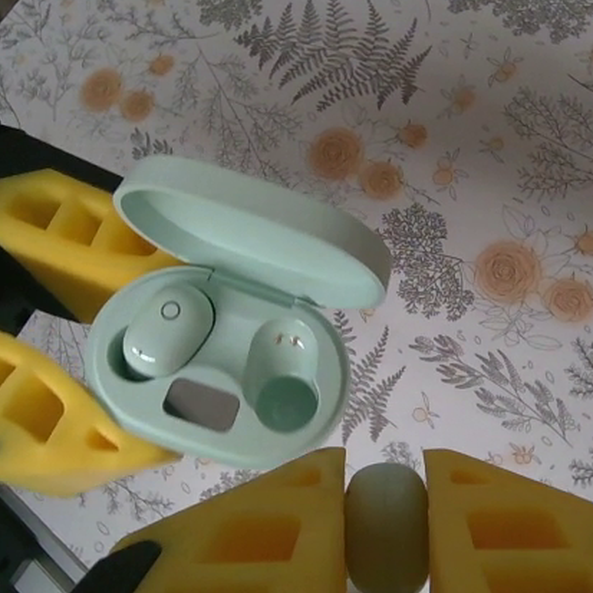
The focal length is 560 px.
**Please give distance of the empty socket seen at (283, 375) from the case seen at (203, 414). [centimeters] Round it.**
2 centimeters.

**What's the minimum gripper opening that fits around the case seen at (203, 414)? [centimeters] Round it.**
5 centimeters.

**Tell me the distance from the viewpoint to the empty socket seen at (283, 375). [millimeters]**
129 millimeters.

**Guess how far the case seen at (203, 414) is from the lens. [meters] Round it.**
0.12 meters.

